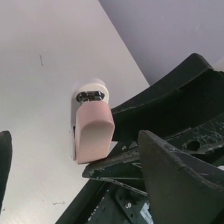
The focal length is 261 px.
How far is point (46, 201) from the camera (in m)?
0.377
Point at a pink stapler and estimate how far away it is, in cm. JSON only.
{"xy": [92, 132], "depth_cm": 16.2}
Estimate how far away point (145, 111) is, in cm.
21.9
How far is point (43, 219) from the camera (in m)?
0.364
